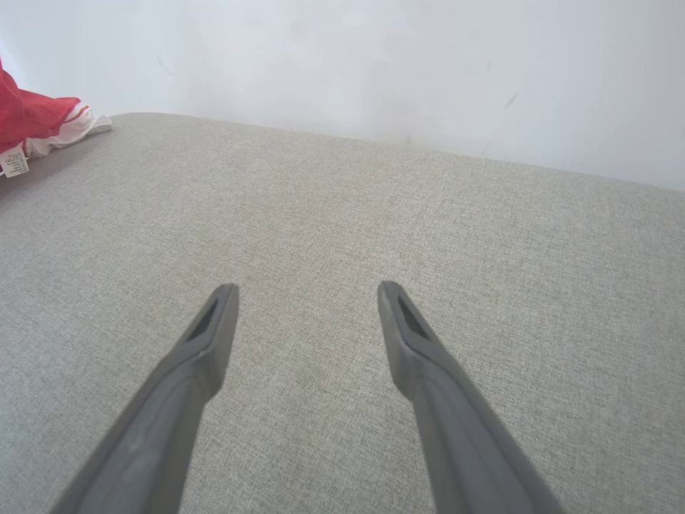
(1) Depth reading at the point at <273, 151>? A rough figure will do.
Solution: approximately 36 centimetres
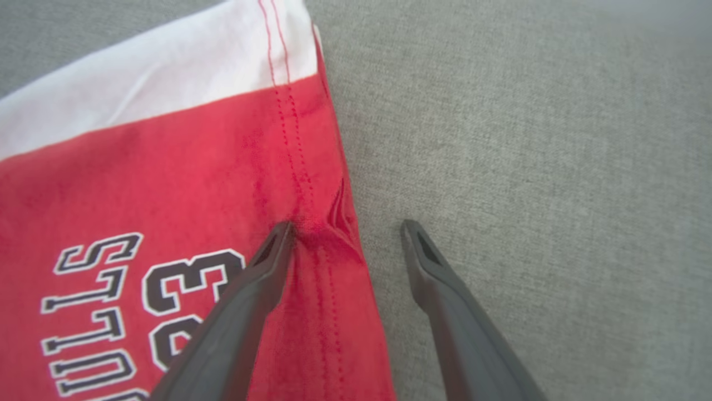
(2) Depth reading at the point at <480, 327>? A rough figure will do.
Solution: approximately 7 centimetres
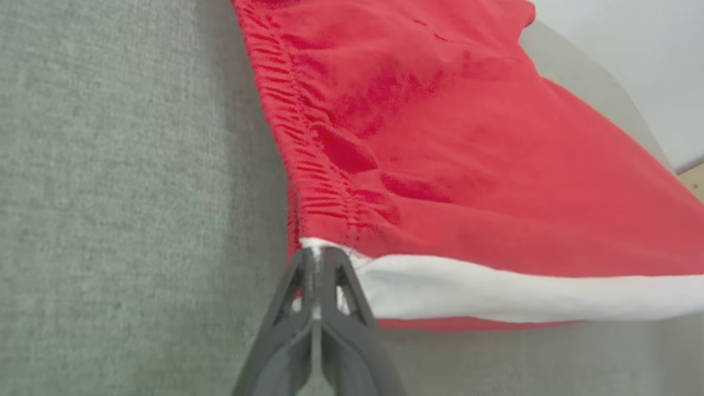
(3) Depth reading at the point at <191, 213>? A rough figure will do.
Solution: approximately 12 centimetres
